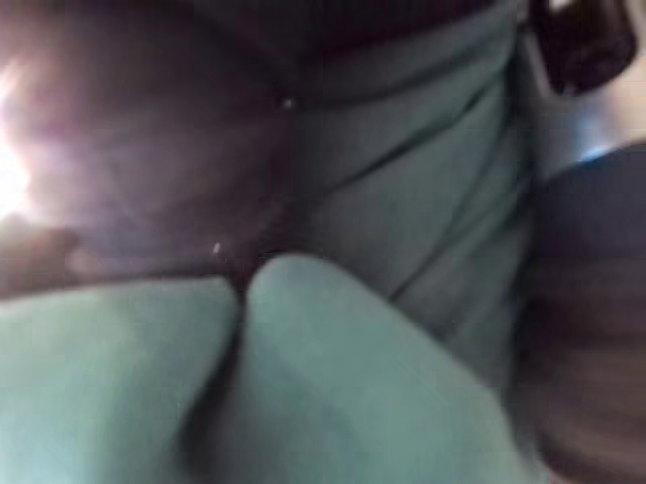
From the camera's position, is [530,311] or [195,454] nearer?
[195,454]

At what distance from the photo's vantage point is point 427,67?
0.234 feet

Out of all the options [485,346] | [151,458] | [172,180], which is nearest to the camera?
[151,458]

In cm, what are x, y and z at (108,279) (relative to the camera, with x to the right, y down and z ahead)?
(-4.2, 0.5, 6.2)

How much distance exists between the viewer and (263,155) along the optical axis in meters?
0.066

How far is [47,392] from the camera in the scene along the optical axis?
0.110 ft

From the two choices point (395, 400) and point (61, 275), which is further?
point (61, 275)

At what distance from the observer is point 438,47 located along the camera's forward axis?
84 mm

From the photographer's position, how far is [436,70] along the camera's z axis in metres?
0.072

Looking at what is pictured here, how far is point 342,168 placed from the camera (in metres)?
0.072

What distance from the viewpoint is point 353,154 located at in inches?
2.84

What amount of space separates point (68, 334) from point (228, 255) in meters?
0.031

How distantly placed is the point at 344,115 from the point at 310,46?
0.050 ft

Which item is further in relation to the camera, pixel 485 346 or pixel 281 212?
pixel 485 346

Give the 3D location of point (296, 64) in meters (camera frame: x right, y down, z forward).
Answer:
(-0.004, -0.039, 0.062)

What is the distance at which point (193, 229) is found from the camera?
63 mm

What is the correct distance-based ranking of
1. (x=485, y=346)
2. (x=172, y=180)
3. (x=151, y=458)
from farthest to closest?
1. (x=485, y=346)
2. (x=172, y=180)
3. (x=151, y=458)

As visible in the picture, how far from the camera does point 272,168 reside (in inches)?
2.64

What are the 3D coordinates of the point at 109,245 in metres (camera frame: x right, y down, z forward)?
(-0.042, -0.002, 0.062)

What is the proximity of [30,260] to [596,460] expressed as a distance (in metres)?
0.216

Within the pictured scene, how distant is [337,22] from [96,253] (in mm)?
73

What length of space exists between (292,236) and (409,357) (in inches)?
1.50

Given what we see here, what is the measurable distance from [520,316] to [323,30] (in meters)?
0.095
